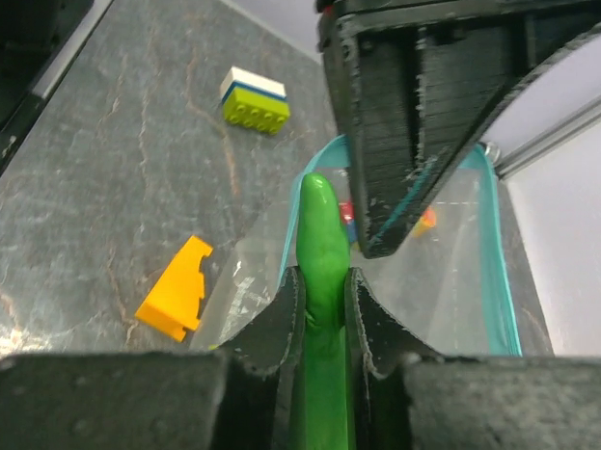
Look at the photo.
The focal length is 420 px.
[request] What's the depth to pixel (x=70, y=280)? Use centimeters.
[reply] 29.3 cm
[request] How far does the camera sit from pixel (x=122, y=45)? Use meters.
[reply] 0.416 m
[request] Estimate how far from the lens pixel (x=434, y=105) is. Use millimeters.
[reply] 134 mm
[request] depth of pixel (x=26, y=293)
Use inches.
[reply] 10.9 in
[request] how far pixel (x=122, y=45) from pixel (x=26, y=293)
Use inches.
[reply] 10.2 in
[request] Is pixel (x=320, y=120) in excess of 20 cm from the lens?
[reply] yep
